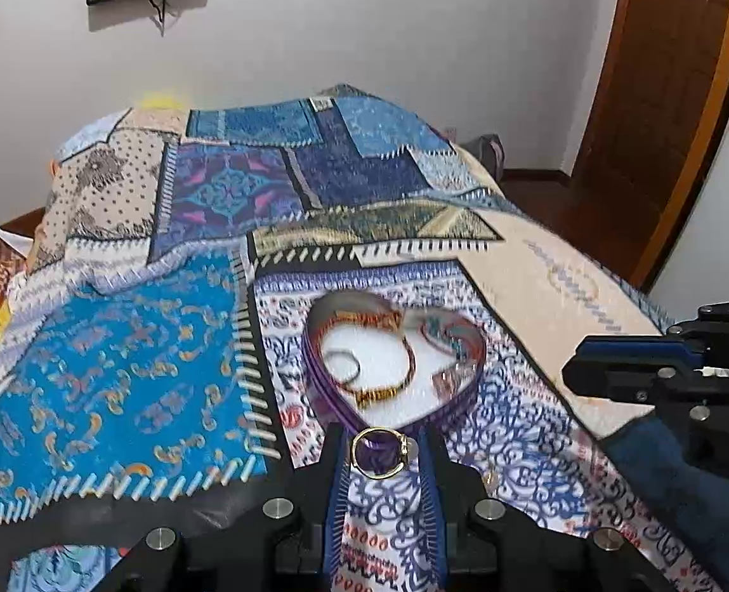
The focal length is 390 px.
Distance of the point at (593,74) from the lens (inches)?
63.1 inches.
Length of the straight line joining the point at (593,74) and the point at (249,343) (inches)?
89.3 inches.
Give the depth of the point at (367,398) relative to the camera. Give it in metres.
0.184 metres.
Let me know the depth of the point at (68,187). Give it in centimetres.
45.6 centimetres.
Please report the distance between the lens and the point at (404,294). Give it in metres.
0.289 metres.
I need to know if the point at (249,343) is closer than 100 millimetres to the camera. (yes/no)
No.
